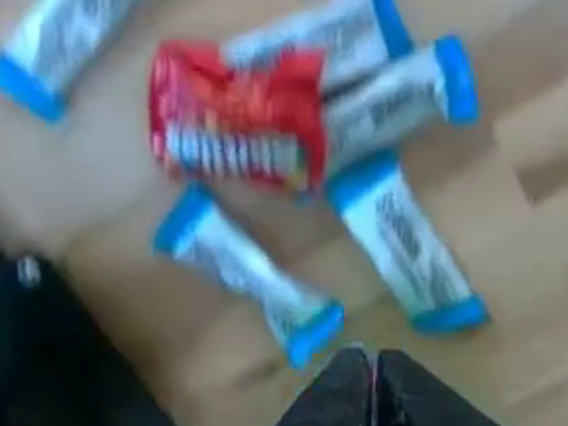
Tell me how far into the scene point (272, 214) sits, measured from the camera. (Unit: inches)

11.7 inches

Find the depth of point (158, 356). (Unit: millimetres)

314 millimetres

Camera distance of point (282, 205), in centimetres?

29.6 centimetres

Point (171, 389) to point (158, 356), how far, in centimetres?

1.9 centimetres

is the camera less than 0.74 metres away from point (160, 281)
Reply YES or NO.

YES

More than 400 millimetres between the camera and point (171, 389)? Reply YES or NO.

NO

